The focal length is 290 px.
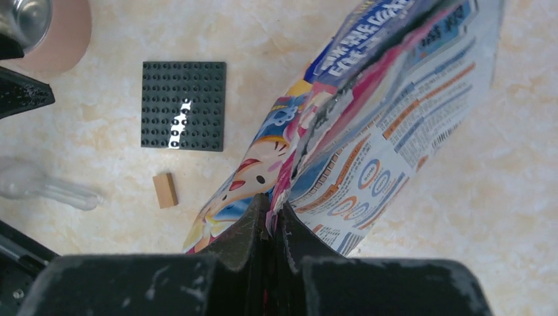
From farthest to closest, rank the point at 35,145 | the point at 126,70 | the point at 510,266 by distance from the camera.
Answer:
1. the point at 35,145
2. the point at 126,70
3. the point at 510,266

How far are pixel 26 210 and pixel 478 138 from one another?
2.315 ft

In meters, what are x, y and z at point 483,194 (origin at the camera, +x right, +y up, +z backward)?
(0.268, -0.045, -0.369)

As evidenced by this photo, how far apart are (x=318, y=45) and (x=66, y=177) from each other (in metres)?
0.450

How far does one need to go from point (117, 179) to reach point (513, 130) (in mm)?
567

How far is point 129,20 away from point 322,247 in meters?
0.484

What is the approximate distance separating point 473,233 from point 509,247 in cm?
4.8

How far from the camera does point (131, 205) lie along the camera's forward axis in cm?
44.7

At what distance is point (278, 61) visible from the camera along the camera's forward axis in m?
0.399

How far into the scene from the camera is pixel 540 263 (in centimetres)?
36.3

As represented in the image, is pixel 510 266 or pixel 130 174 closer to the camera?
pixel 510 266

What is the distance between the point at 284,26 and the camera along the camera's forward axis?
39.4 centimetres

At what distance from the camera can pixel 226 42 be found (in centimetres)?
40.8

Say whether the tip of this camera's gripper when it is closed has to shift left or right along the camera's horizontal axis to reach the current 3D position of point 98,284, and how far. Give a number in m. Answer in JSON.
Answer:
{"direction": "left", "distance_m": 0.016}

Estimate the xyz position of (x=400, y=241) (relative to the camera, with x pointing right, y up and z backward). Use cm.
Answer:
(16.6, -11.2, -38.8)

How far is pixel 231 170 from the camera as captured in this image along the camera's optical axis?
418mm

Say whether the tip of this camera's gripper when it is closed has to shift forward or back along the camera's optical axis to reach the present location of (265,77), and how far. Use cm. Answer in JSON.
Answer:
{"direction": "forward", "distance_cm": 25.4}

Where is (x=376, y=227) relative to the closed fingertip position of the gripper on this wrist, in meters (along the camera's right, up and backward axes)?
(0.138, -0.072, -0.242)

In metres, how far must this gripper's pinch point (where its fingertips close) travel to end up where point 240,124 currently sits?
0.278

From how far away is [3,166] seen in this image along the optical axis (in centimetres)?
47.9

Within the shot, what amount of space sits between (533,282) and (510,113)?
22.2 cm

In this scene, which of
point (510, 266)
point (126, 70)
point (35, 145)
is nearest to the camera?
point (510, 266)

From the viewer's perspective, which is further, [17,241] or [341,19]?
[17,241]

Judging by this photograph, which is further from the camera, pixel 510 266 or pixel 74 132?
pixel 74 132

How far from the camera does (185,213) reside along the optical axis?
43.4 cm

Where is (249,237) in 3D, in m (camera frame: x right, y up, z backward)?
(-0.009, -0.024, -0.088)

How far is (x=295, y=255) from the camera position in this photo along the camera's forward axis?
0.243ft
